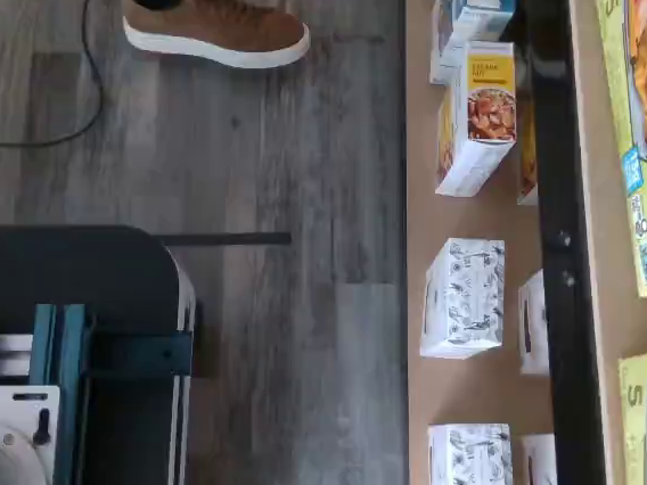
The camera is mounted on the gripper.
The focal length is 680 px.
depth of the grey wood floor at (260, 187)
approx. 106.4 cm
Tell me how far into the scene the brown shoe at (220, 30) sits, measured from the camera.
approx. 103.1 cm
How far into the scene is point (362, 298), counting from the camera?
approx. 102.0 cm
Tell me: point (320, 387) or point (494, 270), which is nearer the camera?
point (494, 270)
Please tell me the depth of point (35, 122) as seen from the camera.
approx. 109.9 cm
